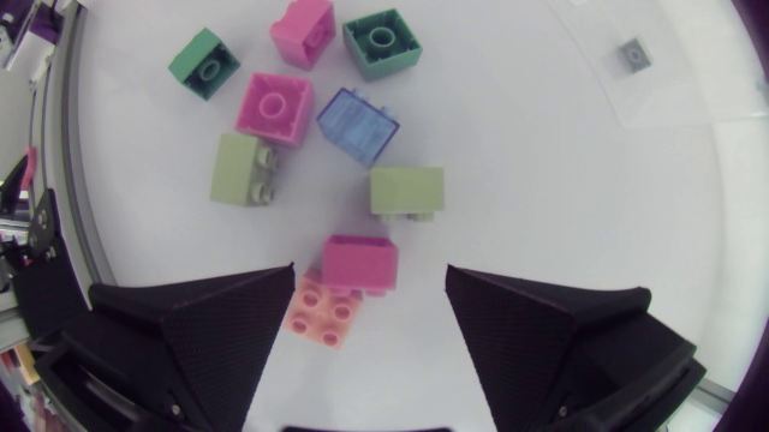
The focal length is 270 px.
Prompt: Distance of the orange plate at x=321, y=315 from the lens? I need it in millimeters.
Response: ~122 millimeters.

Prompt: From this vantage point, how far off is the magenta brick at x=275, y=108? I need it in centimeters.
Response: ~12.5 centimeters.

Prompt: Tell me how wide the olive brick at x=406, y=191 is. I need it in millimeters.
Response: ~20 millimeters.

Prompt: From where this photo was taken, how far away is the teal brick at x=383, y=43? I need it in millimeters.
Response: ~131 millimeters.

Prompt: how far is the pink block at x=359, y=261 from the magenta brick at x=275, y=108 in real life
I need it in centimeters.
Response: ~8.4 centimeters.

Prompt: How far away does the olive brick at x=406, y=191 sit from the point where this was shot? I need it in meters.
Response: ~0.113 meters.

